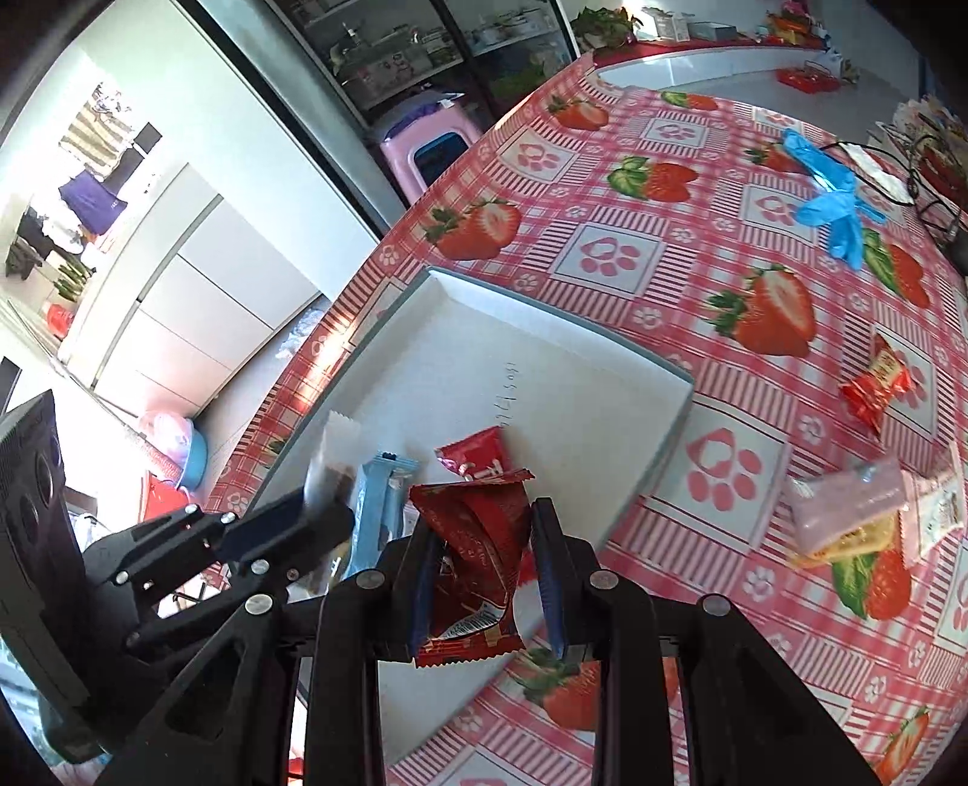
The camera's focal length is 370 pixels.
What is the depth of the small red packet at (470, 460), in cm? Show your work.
Physical size ~ 3.4 cm
Edge pixels: (448, 470), (505, 447)
Size in pixels = sqrt((505 - 448)**2 + (470 - 447)**2) = 61 px
Depth = focal length * physical size / size in pixels = 370 * 3.4 / 61 = 20.6 cm
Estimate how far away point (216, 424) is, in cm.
131.1
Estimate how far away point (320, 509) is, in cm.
14.9
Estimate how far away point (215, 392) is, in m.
1.332
